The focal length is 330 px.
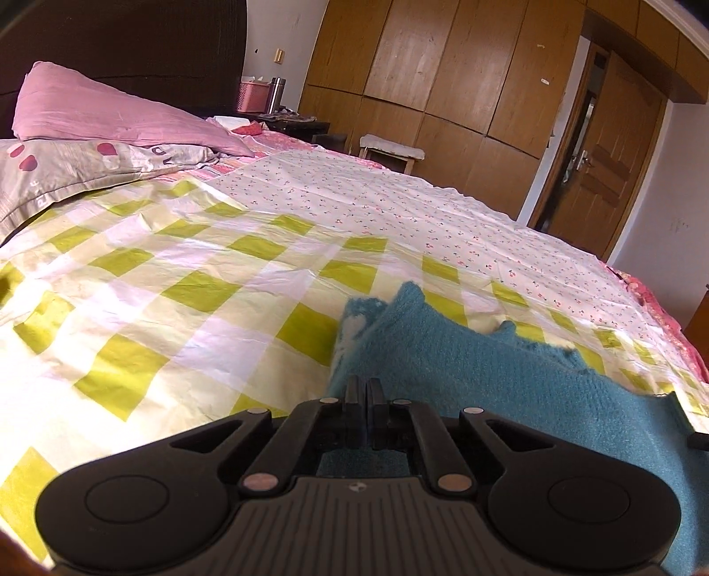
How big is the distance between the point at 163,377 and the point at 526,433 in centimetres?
20.0

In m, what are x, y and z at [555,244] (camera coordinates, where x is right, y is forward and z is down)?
(0.652, 0.931, -0.211)

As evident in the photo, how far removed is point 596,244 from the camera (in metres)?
2.342

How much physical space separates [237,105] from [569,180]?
7.745ft

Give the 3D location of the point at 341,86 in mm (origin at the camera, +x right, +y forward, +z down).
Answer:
(-104, 1837, -1476)

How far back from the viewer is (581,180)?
6.640 ft

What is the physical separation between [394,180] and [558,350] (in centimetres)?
75.2

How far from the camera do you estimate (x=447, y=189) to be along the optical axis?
3.543ft

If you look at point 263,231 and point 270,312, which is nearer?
point 270,312

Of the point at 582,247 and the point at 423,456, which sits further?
the point at 582,247

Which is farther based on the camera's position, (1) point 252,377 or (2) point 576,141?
(2) point 576,141

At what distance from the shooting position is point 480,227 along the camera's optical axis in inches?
29.96

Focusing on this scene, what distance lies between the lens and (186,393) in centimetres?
17.9

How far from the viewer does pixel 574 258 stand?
2.786 feet

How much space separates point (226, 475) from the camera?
6.4cm

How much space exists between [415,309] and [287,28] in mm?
2003

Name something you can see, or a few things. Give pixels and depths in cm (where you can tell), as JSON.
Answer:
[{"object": "grey patterned pillow", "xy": [89, 168], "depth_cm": 35.4}, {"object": "dark headboard", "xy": [132, 40]}, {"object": "green-and-white checked sheet", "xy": [177, 288], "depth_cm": 25.8}, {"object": "small stool", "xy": [390, 153], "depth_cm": 171.4}, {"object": "teal knit garment", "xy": [465, 367], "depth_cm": 20.9}]

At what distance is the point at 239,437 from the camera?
0.077 m
